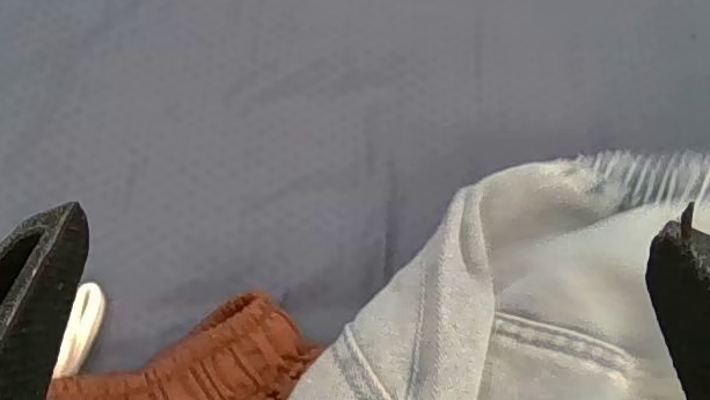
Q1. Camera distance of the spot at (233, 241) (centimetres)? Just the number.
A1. 41.0

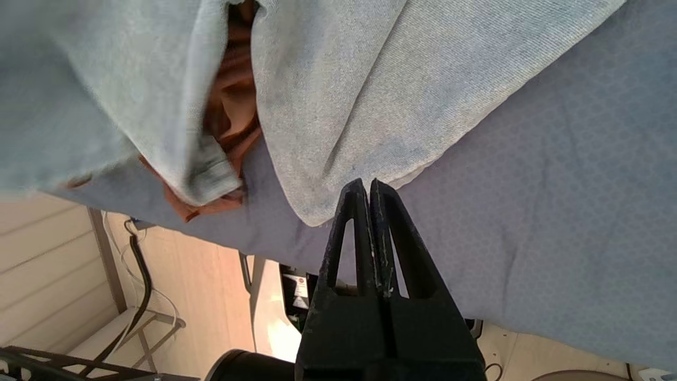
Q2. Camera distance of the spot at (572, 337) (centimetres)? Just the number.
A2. 29.2

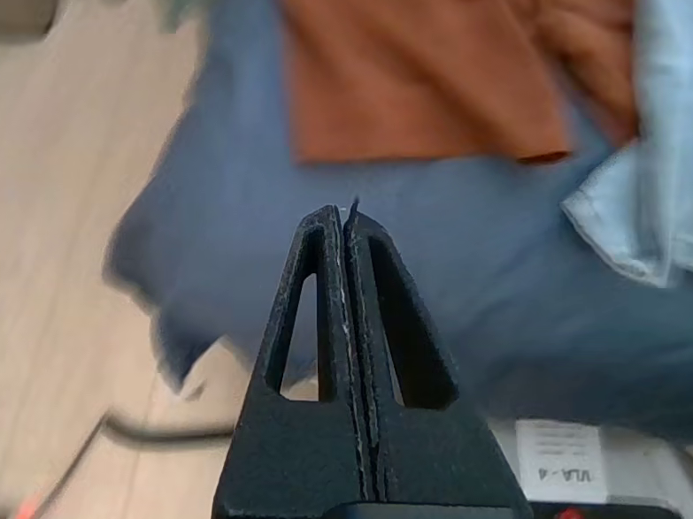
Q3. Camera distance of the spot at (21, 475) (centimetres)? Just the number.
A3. 91.4

